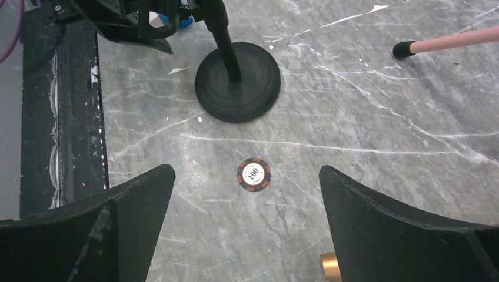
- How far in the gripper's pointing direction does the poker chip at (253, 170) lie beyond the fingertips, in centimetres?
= 8.8
